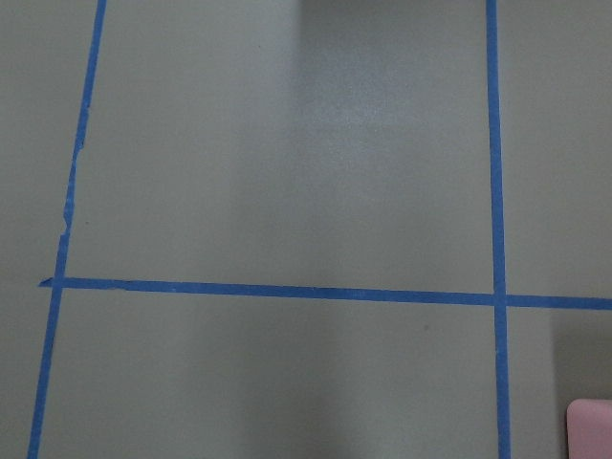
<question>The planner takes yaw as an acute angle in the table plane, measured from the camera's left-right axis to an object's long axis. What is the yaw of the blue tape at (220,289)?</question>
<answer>2°</answer>
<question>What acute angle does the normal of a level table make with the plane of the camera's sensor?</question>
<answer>79°</answer>
